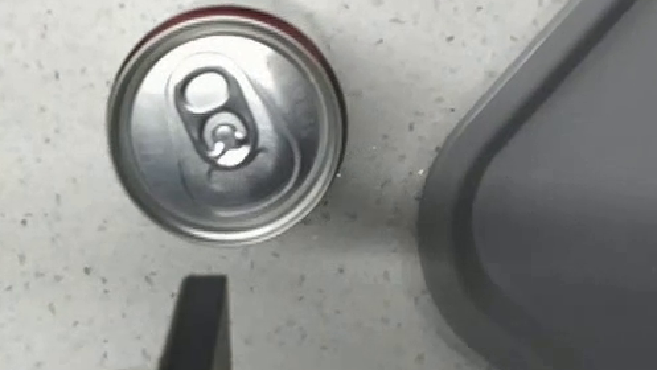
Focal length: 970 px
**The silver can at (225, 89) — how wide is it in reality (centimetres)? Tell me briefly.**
Edge to edge, the silver can at (225, 89) spans 5.3 cm.

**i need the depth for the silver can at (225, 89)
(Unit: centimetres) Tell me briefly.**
The silver can at (225, 89) has a depth from the camera of 21.4 cm.

